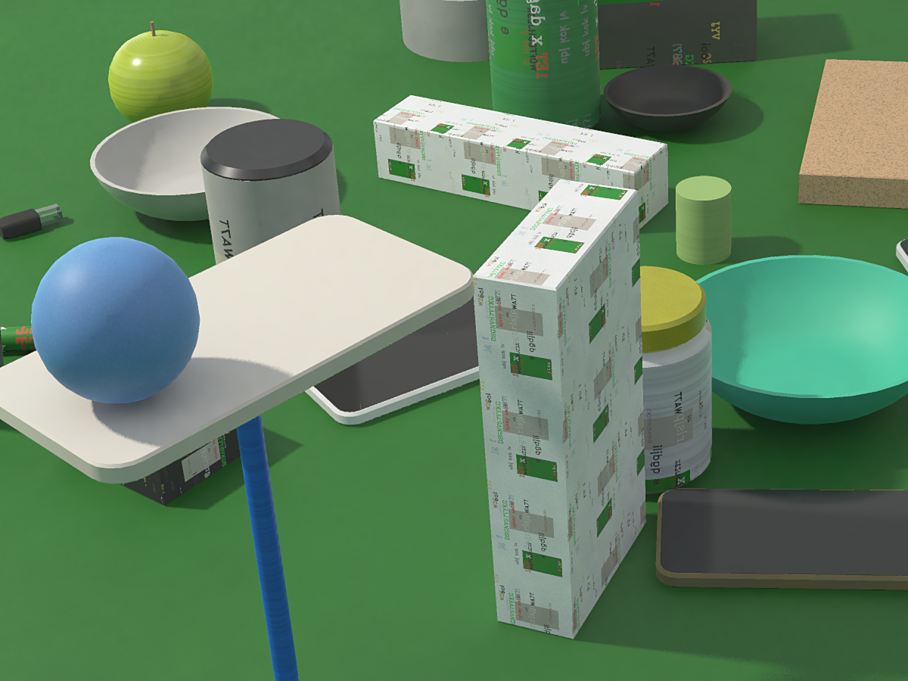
For the plug at [29, 221] versus the box at [563, 402], closer to the camera is the box.
For the ball at [115, 320] versus the bowl at [667, 96], closer to the camera is the ball.
For point [779, 63] versus point [389, 355], closer to the camera is point [389, 355].
For point [96, 477] versus point [716, 57], closer to the camera is point [96, 477].
For point [175, 253] versus point [709, 421], closer to the camera is point [709, 421].
The camera sees point [604, 485] at a depth of 0.861 metres.
The 3D distance between the bowl at [667, 96] and the ball at [115, 320] comes to 0.776 metres.
The direct distance between the box at [563, 402] and the plug at [29, 221] works out to 0.552 metres.
